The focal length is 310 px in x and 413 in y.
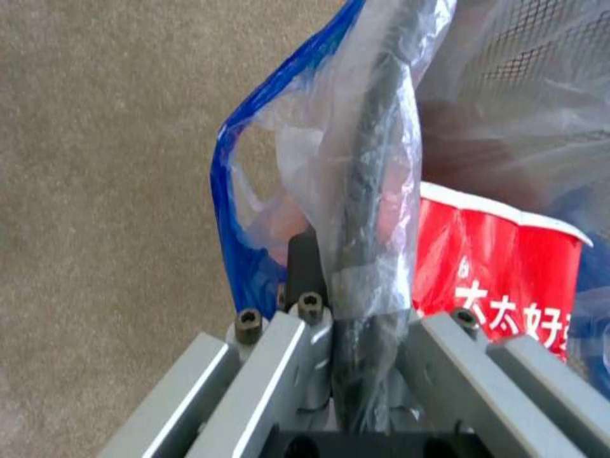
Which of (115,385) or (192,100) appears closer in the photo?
(115,385)

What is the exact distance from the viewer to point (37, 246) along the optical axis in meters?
0.38

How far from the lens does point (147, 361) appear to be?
397mm

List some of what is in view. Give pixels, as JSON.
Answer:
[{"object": "bowl", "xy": [502, 267]}]

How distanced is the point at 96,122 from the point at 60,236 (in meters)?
0.12

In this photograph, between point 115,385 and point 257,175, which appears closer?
point 115,385

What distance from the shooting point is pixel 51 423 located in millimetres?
357

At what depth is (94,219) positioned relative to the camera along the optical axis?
0.40 meters

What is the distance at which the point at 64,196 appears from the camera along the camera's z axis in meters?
0.39

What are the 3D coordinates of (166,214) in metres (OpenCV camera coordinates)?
(-0.191, -0.015, 0.428)

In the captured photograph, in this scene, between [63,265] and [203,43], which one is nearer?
[63,265]

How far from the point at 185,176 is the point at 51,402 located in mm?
259

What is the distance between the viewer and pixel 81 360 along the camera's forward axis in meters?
0.38

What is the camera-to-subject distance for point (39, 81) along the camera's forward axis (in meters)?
0.40

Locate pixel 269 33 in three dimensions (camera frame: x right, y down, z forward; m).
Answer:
(-0.058, -0.245, 0.516)

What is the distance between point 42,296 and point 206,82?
301mm

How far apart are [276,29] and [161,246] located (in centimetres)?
32.4

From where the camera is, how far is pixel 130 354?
392 millimetres
